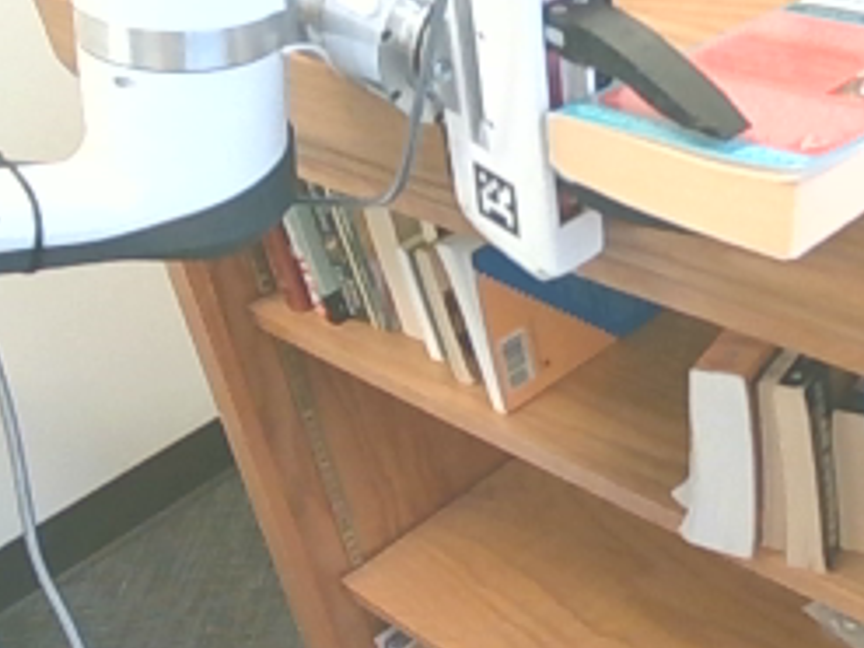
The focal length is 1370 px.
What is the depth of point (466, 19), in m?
0.60
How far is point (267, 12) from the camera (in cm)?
62.8
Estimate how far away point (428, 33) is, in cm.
60.8
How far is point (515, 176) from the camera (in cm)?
63.1
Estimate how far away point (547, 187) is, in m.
0.62
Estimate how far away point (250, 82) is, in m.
0.63
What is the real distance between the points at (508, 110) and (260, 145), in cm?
13.1
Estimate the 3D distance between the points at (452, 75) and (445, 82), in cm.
0.5
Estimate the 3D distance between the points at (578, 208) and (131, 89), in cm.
21.0
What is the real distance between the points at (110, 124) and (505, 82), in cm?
19.0
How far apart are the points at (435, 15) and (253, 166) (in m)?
0.12
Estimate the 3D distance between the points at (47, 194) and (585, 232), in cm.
24.8
